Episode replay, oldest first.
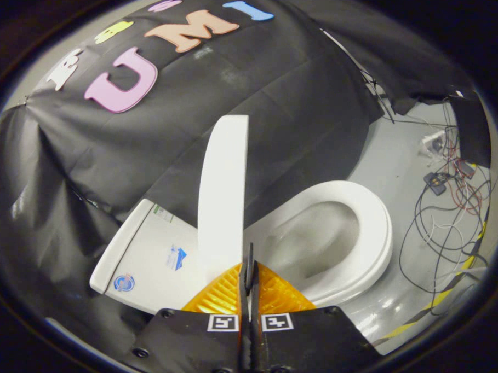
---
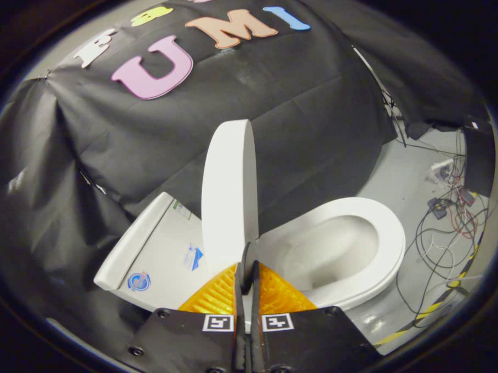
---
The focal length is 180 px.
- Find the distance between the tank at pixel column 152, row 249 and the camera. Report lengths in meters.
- about 0.299 m
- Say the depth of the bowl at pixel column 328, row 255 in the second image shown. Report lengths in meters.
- about 0.436 m
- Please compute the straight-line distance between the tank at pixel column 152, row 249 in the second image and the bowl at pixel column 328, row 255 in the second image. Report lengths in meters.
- about 0.444 m
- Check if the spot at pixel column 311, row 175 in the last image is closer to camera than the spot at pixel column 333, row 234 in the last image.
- nope
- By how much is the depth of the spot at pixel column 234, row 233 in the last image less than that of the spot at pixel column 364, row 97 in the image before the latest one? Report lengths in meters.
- 0.636 m
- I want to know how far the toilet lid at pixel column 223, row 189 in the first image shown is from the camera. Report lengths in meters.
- about 0.140 m
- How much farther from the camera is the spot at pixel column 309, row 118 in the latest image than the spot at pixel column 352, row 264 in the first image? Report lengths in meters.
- 0.443 m
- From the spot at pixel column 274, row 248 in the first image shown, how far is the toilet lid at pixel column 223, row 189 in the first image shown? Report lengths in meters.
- about 0.363 m
